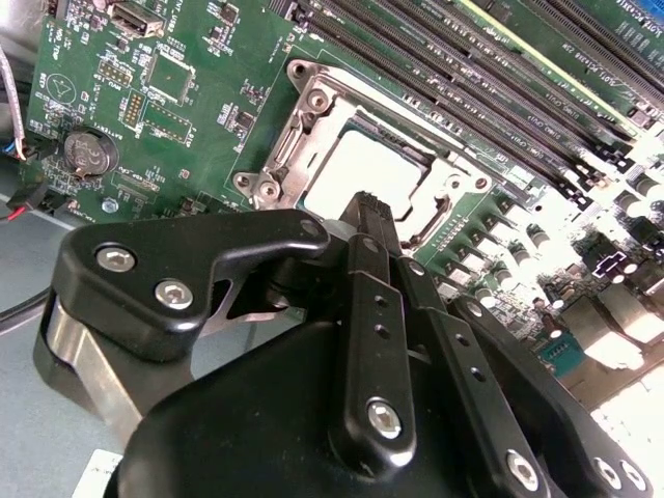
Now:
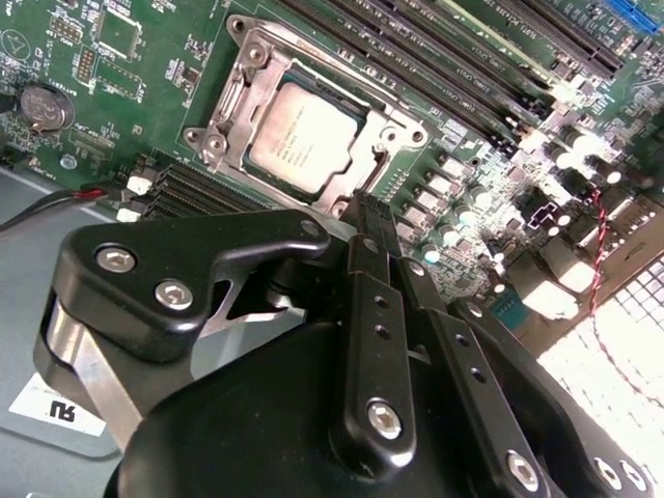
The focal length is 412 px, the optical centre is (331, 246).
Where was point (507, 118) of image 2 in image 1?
[578, 166]
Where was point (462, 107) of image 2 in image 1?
[530, 154]
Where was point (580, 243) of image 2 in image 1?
[646, 291]
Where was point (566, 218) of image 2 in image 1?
[633, 266]
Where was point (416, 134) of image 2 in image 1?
[480, 181]
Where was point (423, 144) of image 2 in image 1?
[486, 191]
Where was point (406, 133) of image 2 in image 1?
[469, 180]
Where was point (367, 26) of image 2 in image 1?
[438, 73]
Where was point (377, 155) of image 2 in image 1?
[438, 202]
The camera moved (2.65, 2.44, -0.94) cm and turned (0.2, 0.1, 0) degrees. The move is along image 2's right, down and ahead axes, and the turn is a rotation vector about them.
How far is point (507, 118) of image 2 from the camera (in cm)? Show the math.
Same point in image 1: (578, 166)
Lens distortion: small
Corrected for the turn = (578, 166) rotated by (-0.2, -0.1, 0) degrees = (577, 168)
Disparity in x = 577 - 507 = 70 px
Pixels from centre = 577 - 331 = 246 px
Depth = (focal length · move right - pixels from centre · move ahead) / disparity = (412 · 2.65 - 246 · (-0.94)) / 70 = (1091.8 - (-231.24)) / 70 = 1323.04 / 70 = 18.9 cm
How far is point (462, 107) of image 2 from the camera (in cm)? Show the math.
Same point in image 1: (530, 154)
Lens distortion: small
Corrected for the turn = (530, 154) rotated by (-0.2, -0.1, 0) degrees = (529, 156)
Disparity in x = 529 - 462 = 67 px
Pixels from centre = 529 - 331 = 198 px
Depth = (focal length · move right - pixels from centre · move ahead) / disparity = (412 · 2.65 - 198 · (-0.94)) / 67 = (1091.8 - (-186.12)) / 67 = 1277.92 / 67 = 19.1 cm
